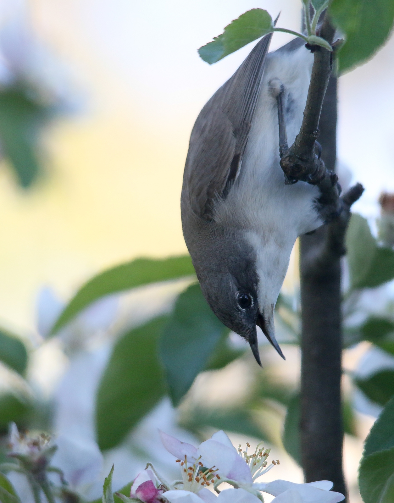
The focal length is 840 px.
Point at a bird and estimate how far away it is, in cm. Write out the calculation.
Location: (248, 190)
Endpoints: (256, 361), (266, 36)
Span in pixels = sqrt((266 - 256)**2 + (361 - 36)**2) = 325 px
Actual span ~ 10.8 cm
Distance = focal length * actual span / span in pixels = 840 * 10.8 / 325 = 27.9 cm
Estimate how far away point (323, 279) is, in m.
0.23
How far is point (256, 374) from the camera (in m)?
0.28
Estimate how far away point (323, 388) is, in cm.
22.9
